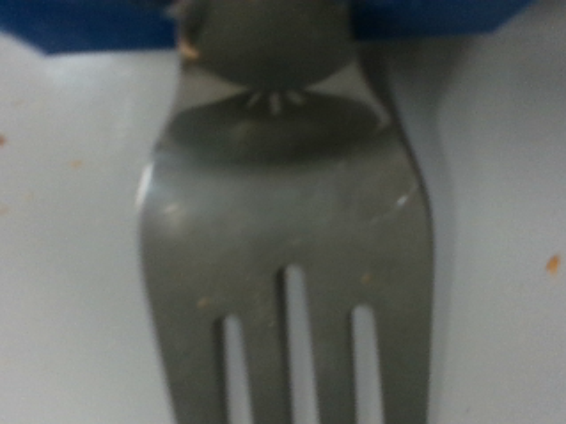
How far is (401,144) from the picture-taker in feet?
0.245

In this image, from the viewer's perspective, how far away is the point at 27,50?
0.072 meters

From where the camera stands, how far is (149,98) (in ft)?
0.243

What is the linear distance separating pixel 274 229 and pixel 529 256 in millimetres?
42

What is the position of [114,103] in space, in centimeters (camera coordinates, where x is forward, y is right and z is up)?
(7.4, -2.3, 1.5)

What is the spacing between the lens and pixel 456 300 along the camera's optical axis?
0.291ft

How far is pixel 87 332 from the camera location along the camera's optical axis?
8.8 centimetres

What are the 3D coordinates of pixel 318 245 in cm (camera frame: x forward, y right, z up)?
(7.9, 0.5, -0.5)

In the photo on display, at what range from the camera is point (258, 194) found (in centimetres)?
7.6

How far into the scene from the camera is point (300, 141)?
0.072 metres

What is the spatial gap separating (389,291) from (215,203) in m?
0.030

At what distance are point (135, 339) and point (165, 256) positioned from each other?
18 millimetres

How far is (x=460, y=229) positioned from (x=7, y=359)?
0.249ft

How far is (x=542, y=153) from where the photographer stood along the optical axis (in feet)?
0.263

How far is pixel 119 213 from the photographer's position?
0.264ft

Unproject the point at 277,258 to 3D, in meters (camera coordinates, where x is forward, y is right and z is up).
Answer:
(0.079, -0.001, -0.007)

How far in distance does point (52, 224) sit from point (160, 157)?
2.1 cm
